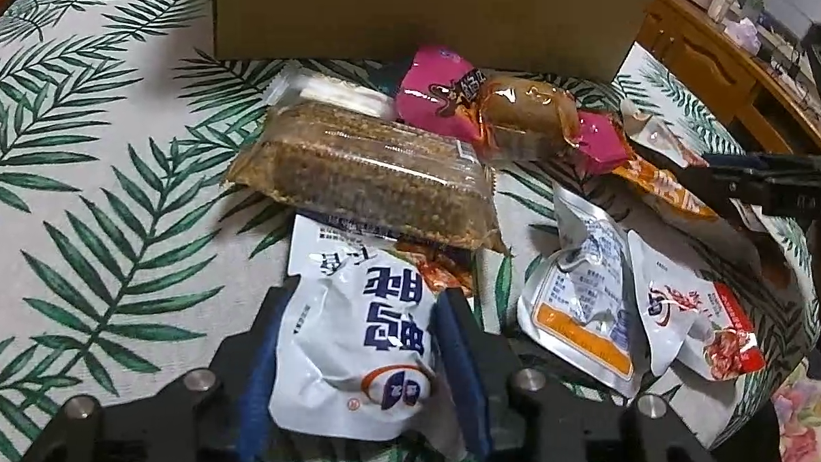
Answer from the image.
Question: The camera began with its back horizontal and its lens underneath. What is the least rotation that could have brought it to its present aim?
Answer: ~41 deg

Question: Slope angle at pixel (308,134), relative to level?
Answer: ~4 deg

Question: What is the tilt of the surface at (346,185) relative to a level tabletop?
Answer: ~35 deg

